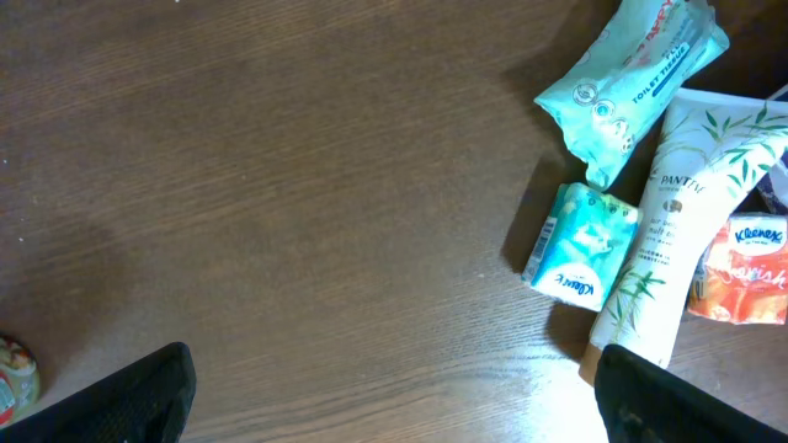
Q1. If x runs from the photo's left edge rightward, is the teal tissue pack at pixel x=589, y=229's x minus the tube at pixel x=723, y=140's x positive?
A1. no

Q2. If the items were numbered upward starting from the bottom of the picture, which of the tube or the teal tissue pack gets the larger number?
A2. the tube

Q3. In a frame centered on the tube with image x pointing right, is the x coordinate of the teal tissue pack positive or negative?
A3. negative

